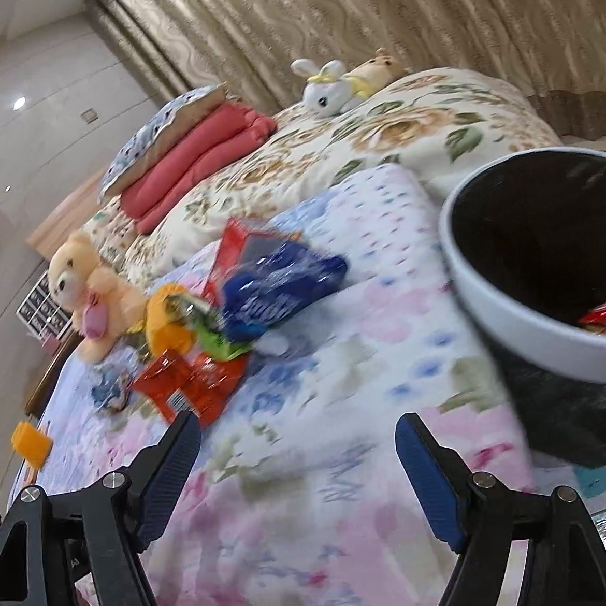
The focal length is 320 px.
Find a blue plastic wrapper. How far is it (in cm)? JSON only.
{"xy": [269, 290], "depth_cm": 22.1}
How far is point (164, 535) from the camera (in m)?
0.179
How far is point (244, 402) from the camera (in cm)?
22.7
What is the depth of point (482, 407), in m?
0.131
